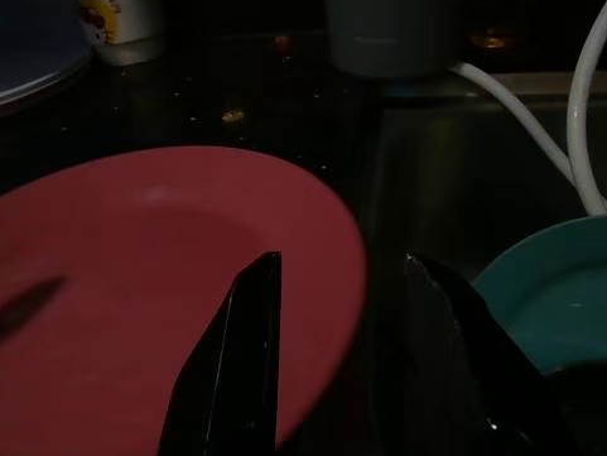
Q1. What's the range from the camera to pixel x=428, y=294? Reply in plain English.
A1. Relative to the camera, pixel x=428, y=294 sits at a depth of 9 cm.

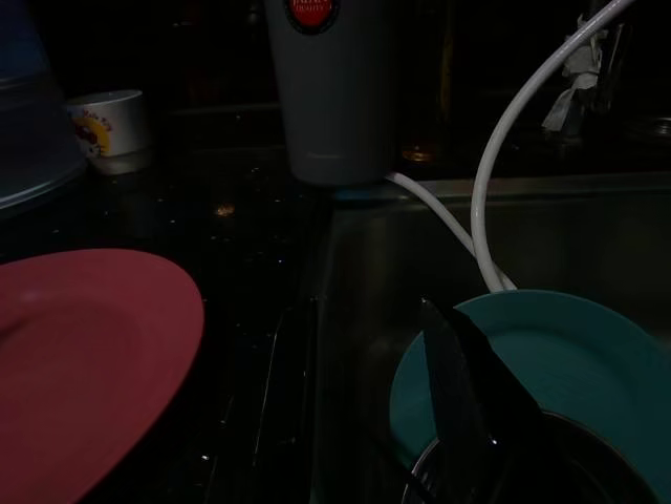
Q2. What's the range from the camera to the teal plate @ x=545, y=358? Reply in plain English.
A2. Relative to the camera, the teal plate @ x=545, y=358 sits at a depth of 30 cm.

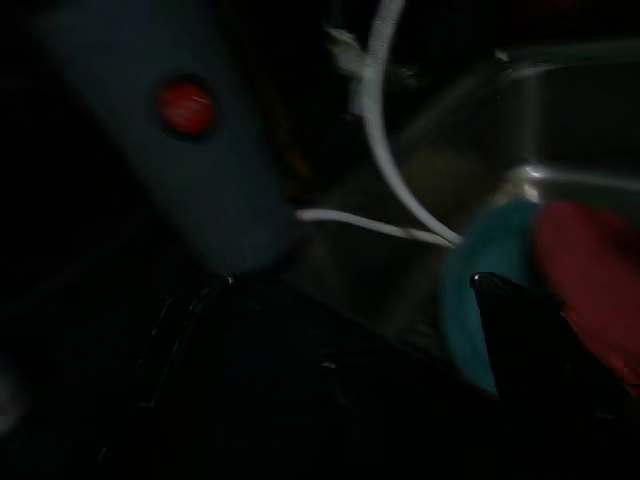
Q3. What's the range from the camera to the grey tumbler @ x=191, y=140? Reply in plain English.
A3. Relative to the camera, the grey tumbler @ x=191, y=140 sits at a depth of 31 cm.

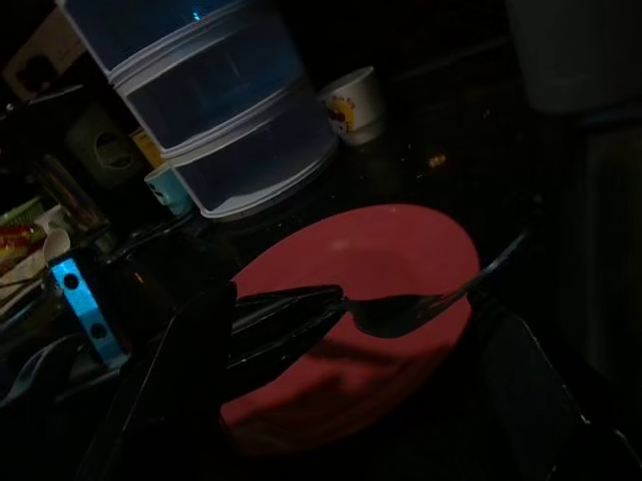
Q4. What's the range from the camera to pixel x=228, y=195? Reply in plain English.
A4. Relative to the camera, pixel x=228, y=195 sits at a depth of 60 cm.

